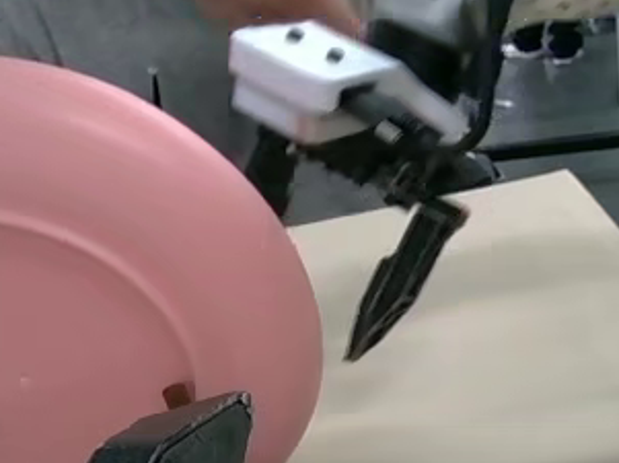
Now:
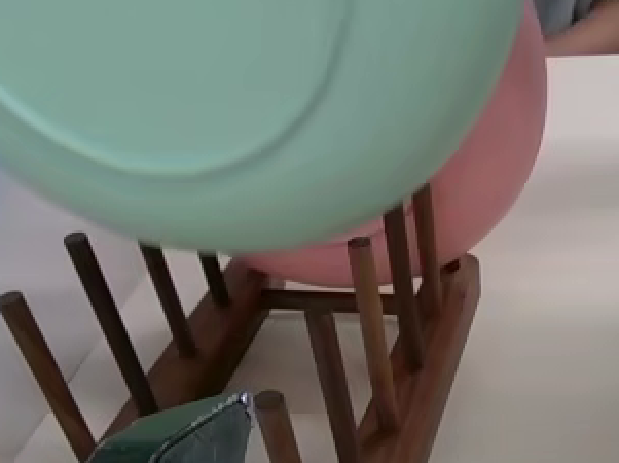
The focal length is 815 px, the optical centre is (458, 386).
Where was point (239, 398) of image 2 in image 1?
on the gripper
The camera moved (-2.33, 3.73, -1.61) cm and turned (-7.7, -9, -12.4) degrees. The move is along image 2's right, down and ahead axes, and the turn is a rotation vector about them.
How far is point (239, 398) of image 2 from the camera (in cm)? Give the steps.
Same point in image 1: it moves with the camera, so can't triangulate
Estimated depth ~ 9.7 cm
